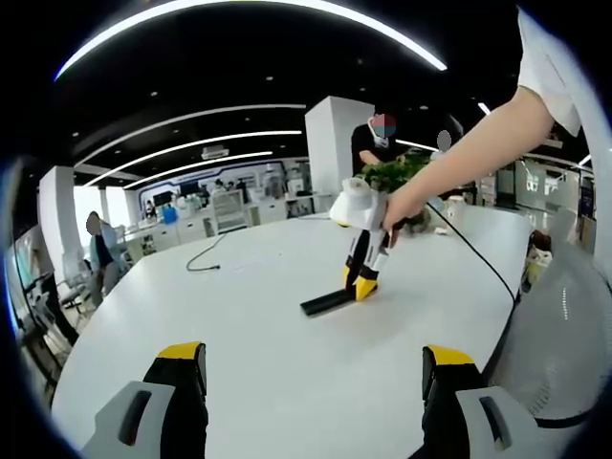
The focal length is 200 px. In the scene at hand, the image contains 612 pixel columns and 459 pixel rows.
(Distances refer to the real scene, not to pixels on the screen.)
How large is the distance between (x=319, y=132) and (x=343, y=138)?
0.552 m

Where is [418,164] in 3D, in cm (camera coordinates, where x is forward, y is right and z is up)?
(69.1, 40.3, 33.1)

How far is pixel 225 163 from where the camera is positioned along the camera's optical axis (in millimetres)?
4902

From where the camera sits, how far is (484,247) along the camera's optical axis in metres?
0.493

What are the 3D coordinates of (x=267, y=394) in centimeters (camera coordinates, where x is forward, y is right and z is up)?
(18.5, -5.8, -17.1)

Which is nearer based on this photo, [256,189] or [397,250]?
[397,250]

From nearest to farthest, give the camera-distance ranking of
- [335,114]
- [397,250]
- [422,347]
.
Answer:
1. [422,347]
2. [397,250]
3. [335,114]

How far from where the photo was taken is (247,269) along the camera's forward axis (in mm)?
551

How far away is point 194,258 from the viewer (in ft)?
2.305

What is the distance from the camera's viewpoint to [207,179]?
481.4cm

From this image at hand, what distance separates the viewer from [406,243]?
24.19 inches

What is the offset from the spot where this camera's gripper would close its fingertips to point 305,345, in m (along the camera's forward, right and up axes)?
(0.140, -0.015, -0.089)

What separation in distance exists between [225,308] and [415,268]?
43.4 cm

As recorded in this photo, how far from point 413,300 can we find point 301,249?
421mm

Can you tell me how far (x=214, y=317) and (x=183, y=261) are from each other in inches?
19.29

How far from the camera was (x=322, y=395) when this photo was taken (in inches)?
7.15

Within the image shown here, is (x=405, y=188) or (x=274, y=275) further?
(x=274, y=275)

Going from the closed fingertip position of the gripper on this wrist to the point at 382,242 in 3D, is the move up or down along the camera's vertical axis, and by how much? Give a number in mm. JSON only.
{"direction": "up", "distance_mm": 59}

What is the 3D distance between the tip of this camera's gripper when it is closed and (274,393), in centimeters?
14.2

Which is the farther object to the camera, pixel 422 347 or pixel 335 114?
pixel 335 114

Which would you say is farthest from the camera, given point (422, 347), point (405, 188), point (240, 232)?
point (240, 232)

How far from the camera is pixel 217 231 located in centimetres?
239.6

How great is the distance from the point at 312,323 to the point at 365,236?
0.175 metres

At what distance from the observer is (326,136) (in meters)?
3.147

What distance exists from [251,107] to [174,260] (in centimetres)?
352.7

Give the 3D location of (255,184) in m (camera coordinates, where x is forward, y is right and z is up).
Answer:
(5.331, -1.742, 1.790)

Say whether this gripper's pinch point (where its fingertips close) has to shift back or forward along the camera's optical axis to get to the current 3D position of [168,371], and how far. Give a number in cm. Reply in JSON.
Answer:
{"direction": "back", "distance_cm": 6.5}
